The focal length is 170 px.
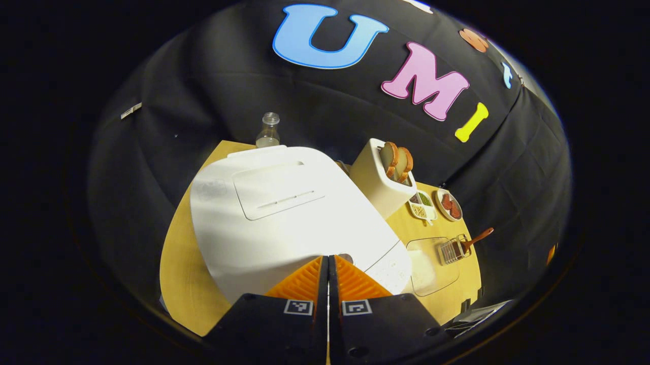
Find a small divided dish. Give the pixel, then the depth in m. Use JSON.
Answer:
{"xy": [423, 205], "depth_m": 0.598}

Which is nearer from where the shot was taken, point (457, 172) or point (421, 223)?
point (421, 223)

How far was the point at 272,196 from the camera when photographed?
0.20 metres

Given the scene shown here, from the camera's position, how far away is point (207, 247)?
128 millimetres

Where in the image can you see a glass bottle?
[268, 131]

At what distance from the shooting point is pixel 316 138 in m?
0.56

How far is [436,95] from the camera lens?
41.2 cm

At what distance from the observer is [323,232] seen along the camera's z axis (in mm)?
181

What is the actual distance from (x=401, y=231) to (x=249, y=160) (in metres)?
0.50

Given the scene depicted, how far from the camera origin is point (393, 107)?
0.47 metres

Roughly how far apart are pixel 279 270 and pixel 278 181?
0.13 meters

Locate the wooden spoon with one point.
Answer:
[481, 236]

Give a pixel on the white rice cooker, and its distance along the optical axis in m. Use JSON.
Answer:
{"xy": [284, 217], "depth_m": 0.182}

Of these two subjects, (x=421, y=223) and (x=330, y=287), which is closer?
(x=330, y=287)

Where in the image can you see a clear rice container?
(431, 266)

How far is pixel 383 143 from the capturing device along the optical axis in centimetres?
50.4

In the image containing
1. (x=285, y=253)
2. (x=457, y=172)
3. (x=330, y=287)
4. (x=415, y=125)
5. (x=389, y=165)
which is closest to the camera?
(x=330, y=287)

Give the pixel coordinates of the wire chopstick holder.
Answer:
(453, 250)

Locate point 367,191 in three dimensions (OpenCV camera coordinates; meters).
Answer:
(0.107, 0.018, 0.416)

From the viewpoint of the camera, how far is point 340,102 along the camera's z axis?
18.23 inches

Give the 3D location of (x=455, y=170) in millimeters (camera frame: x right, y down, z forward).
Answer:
(702, -95, 681)

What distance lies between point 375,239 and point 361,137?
484 millimetres

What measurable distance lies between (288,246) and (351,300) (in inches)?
3.99
